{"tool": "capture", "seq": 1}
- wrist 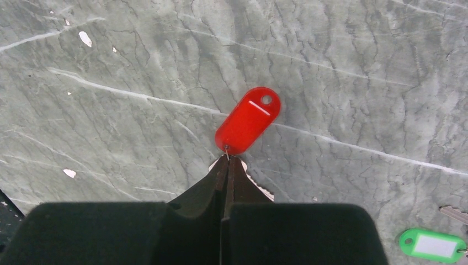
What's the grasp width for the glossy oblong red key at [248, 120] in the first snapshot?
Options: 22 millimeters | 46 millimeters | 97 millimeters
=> 22 millimeters
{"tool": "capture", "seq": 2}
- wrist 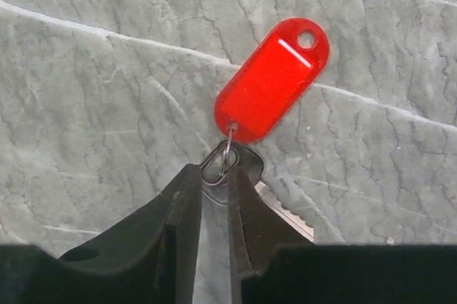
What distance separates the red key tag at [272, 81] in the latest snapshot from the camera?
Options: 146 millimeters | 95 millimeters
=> 146 millimeters
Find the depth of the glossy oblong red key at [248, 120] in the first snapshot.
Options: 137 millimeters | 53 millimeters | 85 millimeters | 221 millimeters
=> 137 millimeters
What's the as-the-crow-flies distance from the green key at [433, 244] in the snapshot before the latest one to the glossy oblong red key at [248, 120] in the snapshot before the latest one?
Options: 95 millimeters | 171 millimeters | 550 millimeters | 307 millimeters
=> 171 millimeters
